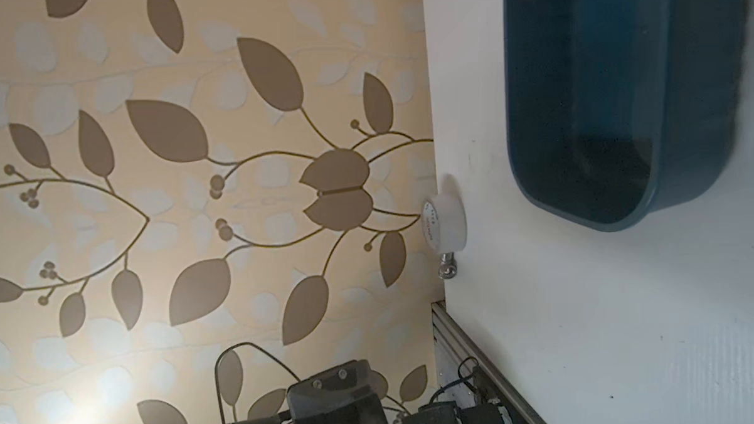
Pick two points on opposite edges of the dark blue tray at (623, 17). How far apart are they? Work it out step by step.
Actual span ~ 16.4 cm
Opposite edges: (505, 36), (743, 36)
Span in pixels = 743 - 505 = 238 px
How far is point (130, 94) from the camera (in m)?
0.759
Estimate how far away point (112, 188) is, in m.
0.784
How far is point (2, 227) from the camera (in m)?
0.772
